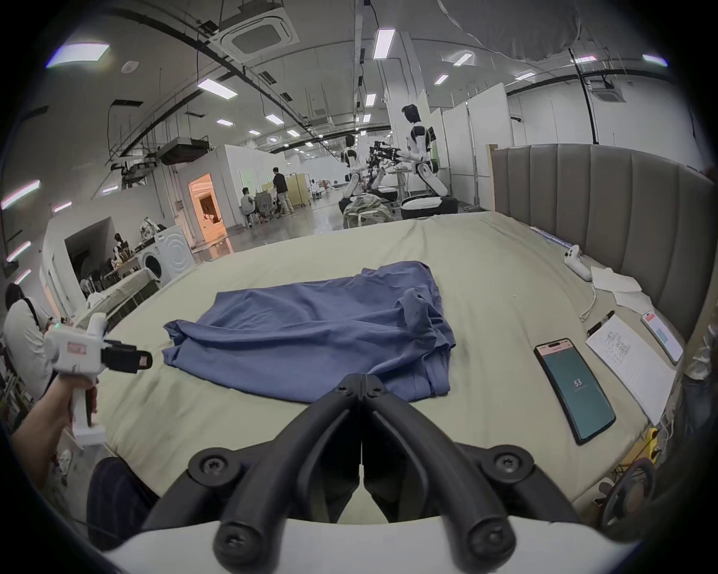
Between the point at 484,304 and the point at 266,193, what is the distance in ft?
22.71

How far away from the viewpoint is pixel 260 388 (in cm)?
26.7

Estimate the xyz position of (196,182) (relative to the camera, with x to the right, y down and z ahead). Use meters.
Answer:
(-5.967, -3.855, 5.699)

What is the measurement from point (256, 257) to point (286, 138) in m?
8.43

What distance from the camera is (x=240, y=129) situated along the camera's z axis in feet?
20.02

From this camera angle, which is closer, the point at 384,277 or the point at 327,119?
the point at 384,277

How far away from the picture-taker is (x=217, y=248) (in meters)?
4.61

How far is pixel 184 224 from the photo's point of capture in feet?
19.04

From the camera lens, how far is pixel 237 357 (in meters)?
0.32

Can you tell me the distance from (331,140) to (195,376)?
883.2 centimetres

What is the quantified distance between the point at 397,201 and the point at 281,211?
13.395 feet

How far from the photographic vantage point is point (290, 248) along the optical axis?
952 mm

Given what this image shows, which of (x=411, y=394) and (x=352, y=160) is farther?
(x=352, y=160)

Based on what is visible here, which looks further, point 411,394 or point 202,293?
point 202,293

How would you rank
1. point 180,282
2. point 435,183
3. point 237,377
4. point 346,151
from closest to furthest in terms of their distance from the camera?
point 237,377 < point 180,282 < point 435,183 < point 346,151

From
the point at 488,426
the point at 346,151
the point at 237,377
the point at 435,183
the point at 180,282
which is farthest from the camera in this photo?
the point at 346,151

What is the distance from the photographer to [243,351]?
0.33 meters

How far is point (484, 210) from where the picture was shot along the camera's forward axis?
2824 millimetres

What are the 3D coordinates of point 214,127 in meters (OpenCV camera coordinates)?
(-5.724, -6.321, 5.539)

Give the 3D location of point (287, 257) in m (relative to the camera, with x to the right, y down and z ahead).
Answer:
(-0.287, -0.120, 0.820)

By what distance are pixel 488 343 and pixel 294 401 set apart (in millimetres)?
291

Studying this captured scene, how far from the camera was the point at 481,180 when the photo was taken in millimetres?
2651

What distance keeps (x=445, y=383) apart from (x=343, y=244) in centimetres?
69.5
